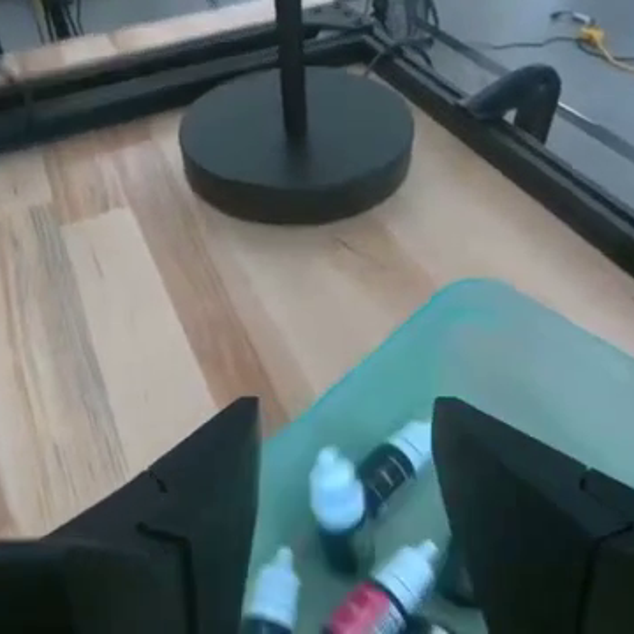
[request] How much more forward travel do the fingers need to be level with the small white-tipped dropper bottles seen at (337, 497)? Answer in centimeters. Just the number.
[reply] 5.5
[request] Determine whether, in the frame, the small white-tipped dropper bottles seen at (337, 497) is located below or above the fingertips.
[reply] Below
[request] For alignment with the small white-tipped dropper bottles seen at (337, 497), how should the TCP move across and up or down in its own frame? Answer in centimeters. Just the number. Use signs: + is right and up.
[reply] [0.3, -6.1]
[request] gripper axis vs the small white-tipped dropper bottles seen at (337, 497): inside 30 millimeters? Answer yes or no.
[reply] No
